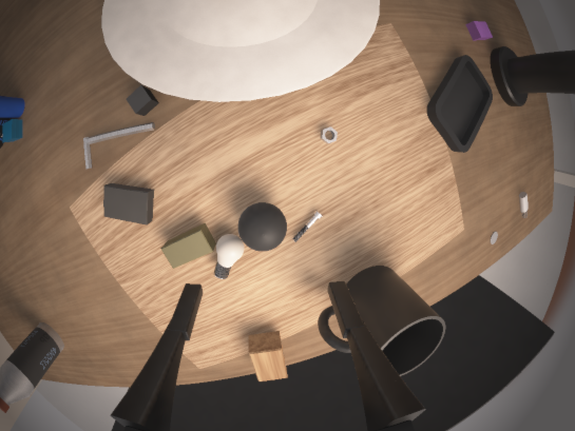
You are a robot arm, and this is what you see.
Operator: What is the depth value of the ball at pixel (262,227) in cm?
Robot: 17.1
Operator: Work out how far the spot at (126,322) is from the camera's viewpoint. In cm, please.
Robot: 22.1
Operator: How much distance lies between the mug at pixel (390,317) and the bolt at pixel (307,226), point to point in cm?
Robot: 10.7
Operator: Would you say the mug at pixel (390,317) sits under 9.9 cm away from the camera? Reply YES or NO.
Robot: NO
Operator: Need depth of the bolt at pixel (307,226) from the camera. In cm, please.
Robot: 21.0
Operator: Checking: how far is the spot at (463,157) from the block at pixel (189,246) in cm?
Robot: 30.9
